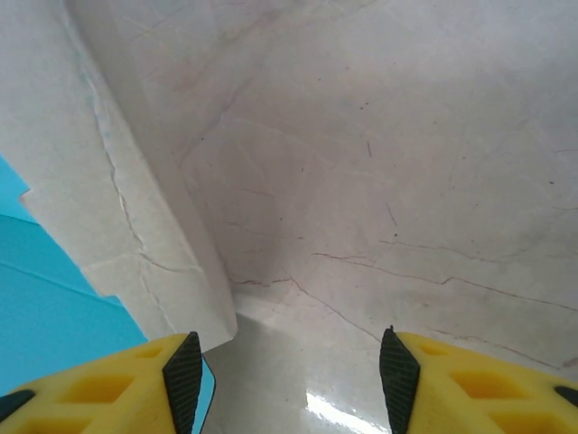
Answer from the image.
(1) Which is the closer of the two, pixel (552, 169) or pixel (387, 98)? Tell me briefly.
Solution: Should be pixel (552, 169).
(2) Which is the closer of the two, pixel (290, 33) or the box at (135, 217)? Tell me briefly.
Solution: Should be the box at (135, 217).
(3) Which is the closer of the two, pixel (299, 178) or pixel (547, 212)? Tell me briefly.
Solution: Should be pixel (547, 212).
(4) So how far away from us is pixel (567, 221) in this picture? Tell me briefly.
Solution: 9.4 cm from the camera.
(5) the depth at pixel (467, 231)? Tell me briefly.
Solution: 10.9 cm or so.
